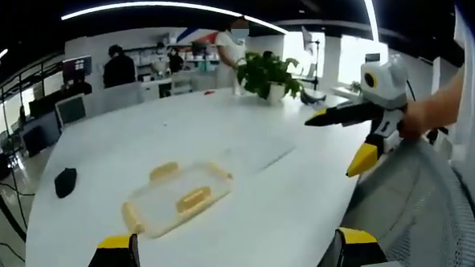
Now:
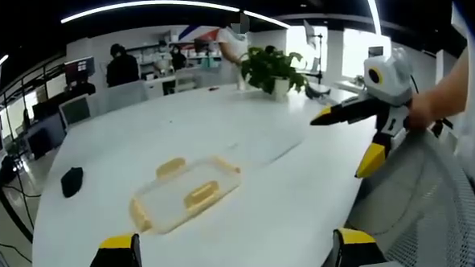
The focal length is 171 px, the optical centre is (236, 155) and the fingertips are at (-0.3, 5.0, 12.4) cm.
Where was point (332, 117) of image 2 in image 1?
[327, 118]
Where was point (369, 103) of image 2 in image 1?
[364, 106]
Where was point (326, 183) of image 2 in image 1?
[319, 190]
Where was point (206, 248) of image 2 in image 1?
[198, 252]
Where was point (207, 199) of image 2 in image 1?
[199, 204]
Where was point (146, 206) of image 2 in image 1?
[138, 210]
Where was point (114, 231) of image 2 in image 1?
[109, 232]
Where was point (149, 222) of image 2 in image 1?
[141, 226]
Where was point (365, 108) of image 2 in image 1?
[360, 112]
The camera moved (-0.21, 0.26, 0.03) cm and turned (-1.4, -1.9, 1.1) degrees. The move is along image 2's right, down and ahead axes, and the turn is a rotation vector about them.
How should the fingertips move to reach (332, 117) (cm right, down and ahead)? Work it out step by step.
Match in image 1: (327, 118)
Lens distortion: too large to triangulate
Estimated depth: about 23.5 cm
Right of the camera: about 15.1 cm
Down from the camera: about -6.0 cm
From the fingertips = (right, down, depth) - fingertips = (15.1, -6.0, 23.5) - (-0.3, 5.0, 12.4) = (15.4, -11.0, 11.1) cm
Between the fingers? no
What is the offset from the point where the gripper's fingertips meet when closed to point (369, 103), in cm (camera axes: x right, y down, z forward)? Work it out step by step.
Match in image 1: (364, 106)
Lens distortion: too large to triangulate
Estimated depth: about 20.3 cm
Right of the camera: about 21.2 cm
Down from the camera: about -8.3 cm
From the fingertips = (right, down, depth) - fingertips = (21.2, -8.3, 20.3) - (-0.3, 5.0, 12.4) = (21.5, -13.3, 7.9) cm
Between the fingers? no
